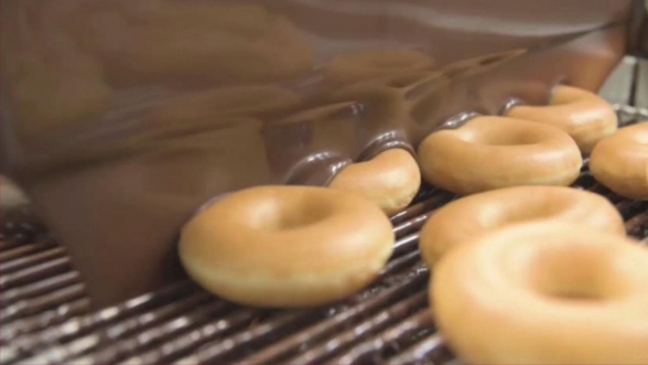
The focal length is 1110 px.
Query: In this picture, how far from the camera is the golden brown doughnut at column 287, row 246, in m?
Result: ~0.457 m
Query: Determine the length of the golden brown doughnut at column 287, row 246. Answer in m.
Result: ~0.089 m
